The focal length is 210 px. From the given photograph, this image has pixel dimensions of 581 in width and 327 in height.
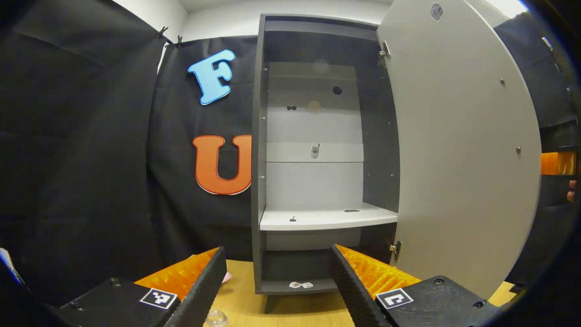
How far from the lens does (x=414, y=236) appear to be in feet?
1.193

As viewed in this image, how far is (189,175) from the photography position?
844mm

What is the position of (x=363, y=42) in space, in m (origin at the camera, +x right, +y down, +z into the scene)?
(0.222, -0.405, 0.488)

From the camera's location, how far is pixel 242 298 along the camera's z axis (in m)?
0.497

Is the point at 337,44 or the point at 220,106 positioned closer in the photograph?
the point at 337,44

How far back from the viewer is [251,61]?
90.5cm

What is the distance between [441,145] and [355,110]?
0.445m

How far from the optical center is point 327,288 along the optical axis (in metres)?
0.408

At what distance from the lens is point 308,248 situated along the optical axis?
0.667 metres

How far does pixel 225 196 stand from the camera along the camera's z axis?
0.847 metres

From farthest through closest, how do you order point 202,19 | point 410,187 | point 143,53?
point 202,19
point 143,53
point 410,187

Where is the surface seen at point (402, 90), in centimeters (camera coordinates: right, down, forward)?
(27.0, -19.5, 41.4)

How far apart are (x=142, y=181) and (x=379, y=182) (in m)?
0.960

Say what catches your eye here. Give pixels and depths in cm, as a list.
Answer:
- white shelf [324, 218]: 46.7 cm
- dark grey cabinet [259, 182]: 43.1 cm

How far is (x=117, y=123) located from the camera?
0.632 meters

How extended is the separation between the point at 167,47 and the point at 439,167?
53.43 inches

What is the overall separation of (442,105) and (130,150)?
1.064 metres
